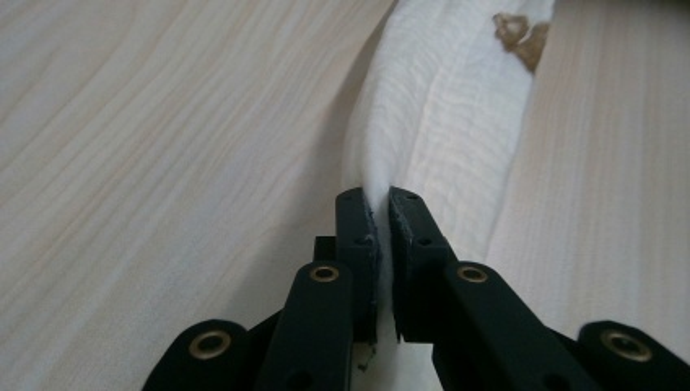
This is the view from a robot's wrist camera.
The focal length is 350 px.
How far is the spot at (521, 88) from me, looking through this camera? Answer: 7.1 inches.
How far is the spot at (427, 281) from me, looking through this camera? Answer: 3.1 inches.
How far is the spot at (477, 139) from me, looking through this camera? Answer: 6.5 inches.
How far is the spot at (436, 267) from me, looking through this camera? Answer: 3.1 inches.
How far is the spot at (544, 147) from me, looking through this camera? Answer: 6.6 inches.
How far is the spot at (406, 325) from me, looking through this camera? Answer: 3.3 inches.
